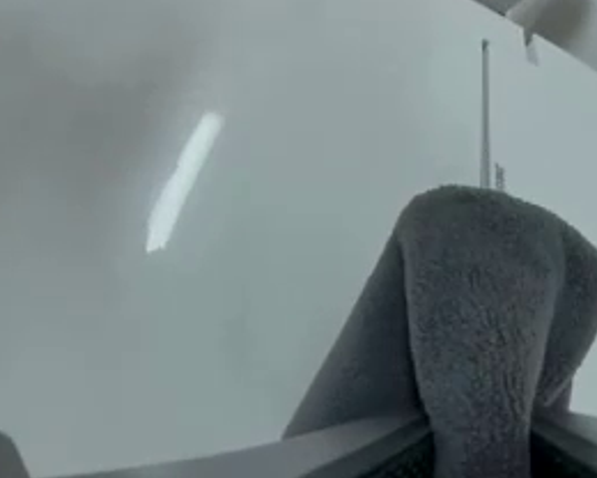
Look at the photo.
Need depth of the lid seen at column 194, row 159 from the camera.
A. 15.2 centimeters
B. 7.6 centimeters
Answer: A
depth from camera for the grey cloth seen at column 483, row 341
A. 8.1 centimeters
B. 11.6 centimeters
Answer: A
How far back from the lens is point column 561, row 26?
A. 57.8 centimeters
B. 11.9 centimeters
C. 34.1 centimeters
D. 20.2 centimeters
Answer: A
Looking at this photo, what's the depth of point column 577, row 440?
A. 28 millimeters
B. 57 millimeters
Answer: B
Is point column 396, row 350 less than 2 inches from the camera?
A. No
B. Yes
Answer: A
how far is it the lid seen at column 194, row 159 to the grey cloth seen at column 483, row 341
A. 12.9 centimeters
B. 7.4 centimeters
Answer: A
